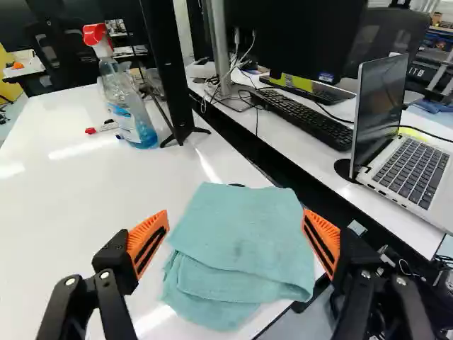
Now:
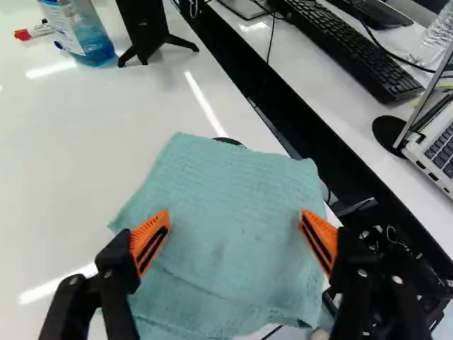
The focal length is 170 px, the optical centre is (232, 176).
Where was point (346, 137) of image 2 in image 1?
[317, 175]
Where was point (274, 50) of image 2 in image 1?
[260, 128]
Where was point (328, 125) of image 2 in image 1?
[303, 169]
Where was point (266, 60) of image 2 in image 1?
[255, 134]
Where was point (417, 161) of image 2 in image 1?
[368, 184]
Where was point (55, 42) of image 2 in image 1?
[117, 135]
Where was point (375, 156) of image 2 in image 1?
[339, 185]
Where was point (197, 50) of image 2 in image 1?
[210, 133]
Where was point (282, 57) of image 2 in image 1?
[266, 131]
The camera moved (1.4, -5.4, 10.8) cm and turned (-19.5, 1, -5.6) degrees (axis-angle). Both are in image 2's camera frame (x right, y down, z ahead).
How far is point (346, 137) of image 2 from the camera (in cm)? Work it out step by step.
In image 1: (317, 175)
Lens distortion: small
Without the rotation = (317, 175) rotated by (19.5, -1, 5.6) degrees = (320, 124)
Parallax in x = 320 - 346 = -26 px
Pixels from centre = 320 - 232 = 88 px
Depth = (focal length × move right - pixels from centre × move ahead) / parallax = (170 × 1.4 - 88 × 10.8) / (-26) = (238 - 950.4) / (-26) = -712.4 / (-26) = 27.4 cm
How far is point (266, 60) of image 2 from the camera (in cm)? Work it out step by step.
In image 1: (255, 134)
Lens distortion: small
Without the rotation = (255, 134) rotated by (19.5, -1, 5.6) degrees = (263, 67)
Parallax in y = 67 - 60 = 7 px, too small to triangulate
Depth ≈ 33.9 cm
